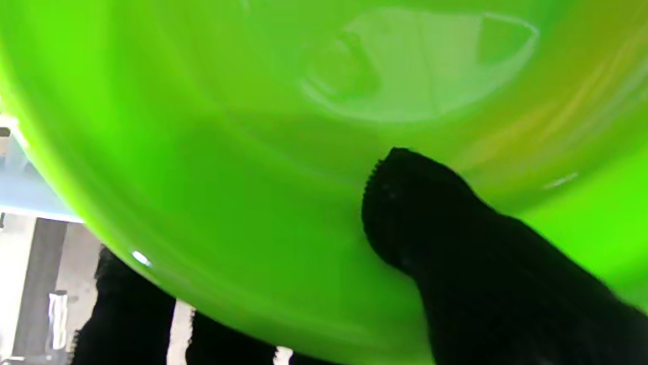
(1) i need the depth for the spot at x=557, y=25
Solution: 4.6in
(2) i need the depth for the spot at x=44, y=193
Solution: 7.9in
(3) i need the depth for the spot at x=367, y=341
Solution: 3.3in
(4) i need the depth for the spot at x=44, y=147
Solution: 3.0in
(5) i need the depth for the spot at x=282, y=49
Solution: 4.6in
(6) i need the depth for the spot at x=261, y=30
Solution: 4.6in
